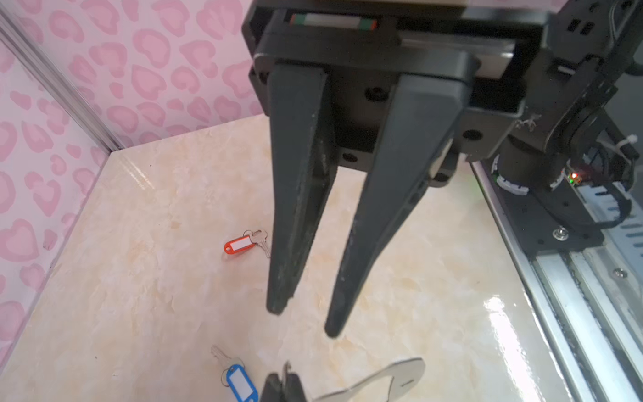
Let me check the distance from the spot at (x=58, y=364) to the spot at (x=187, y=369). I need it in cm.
Estimated: 21.3 centimetres.
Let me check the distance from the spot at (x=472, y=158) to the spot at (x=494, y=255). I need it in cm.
Estimated: 27.5 centimetres.
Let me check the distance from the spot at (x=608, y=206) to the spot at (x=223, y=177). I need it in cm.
Estimated: 51.8 centimetres.
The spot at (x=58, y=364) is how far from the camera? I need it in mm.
Roughly 384 millimetres.
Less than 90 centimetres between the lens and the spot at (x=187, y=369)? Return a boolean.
True
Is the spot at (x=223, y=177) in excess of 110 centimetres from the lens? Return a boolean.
False
